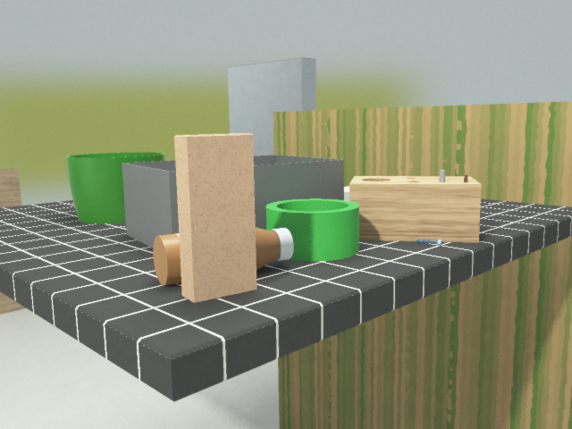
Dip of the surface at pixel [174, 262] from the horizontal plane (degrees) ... 84
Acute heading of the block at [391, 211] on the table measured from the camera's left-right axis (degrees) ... 10
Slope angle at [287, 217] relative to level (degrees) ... 90
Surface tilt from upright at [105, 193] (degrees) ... 6
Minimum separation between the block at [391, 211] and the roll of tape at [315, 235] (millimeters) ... 17
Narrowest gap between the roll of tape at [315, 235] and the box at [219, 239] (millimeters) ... 89
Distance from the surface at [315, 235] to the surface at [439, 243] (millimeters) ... 149
